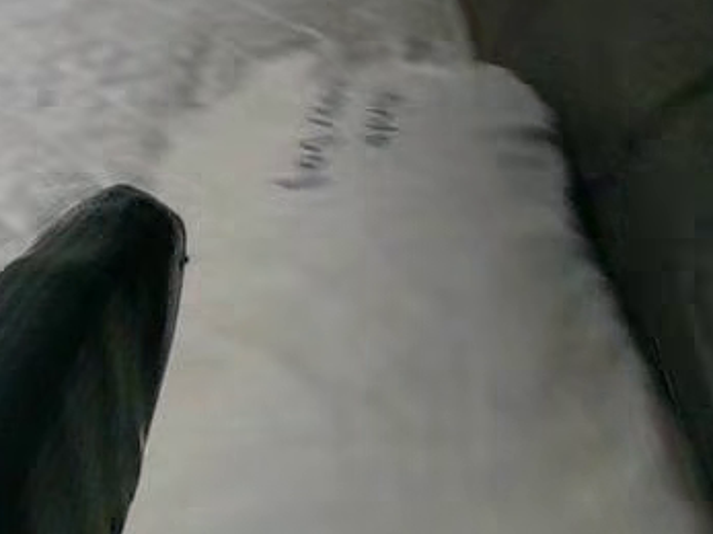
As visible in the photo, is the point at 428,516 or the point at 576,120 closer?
the point at 428,516

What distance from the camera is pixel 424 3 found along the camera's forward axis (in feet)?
3.635

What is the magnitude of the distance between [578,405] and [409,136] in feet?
0.732

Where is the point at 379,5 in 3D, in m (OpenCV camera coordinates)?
(0.031, -0.352, 1.099)

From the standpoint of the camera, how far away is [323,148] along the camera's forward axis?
1.758 feet

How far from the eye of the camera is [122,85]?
916 millimetres

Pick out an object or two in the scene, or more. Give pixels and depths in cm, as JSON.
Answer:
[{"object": "pillow", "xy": [389, 393], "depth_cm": 38.9}]

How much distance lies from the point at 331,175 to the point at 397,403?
176 mm

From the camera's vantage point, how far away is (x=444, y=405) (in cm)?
38.5

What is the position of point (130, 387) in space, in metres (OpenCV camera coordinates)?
(-0.022, 0.012, 0.083)

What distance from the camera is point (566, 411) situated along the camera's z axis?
39.2cm

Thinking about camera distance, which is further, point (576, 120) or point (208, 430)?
point (576, 120)

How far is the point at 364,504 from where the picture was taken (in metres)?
0.354

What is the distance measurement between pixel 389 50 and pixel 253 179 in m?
0.522

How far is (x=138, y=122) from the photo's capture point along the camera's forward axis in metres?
0.858

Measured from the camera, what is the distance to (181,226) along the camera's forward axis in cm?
10.6

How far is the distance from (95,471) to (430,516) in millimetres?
291

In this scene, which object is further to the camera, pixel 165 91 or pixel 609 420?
pixel 165 91
